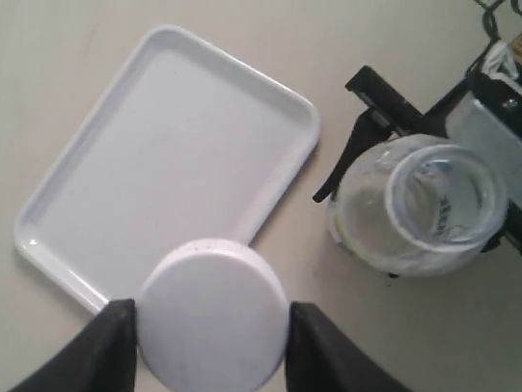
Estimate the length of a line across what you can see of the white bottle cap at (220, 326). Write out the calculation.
True size ≈ 3.6 cm
Endpoints: (151, 274), (276, 368)
Size in pixels = √((276 - 151)² + (368 - 274)²) = 156 px
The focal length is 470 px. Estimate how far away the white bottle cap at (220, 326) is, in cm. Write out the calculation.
Distance = focal length × true size / size in pixels = 470 × 3.6 / 156 = 10.8 cm
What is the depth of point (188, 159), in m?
0.422
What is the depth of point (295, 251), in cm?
39.1
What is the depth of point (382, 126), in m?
0.310
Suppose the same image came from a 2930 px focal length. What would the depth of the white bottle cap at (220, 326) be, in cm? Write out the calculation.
Distance = focal length × true size / size in pixels = 2930 × 3.6 / 156 = 67.6 cm
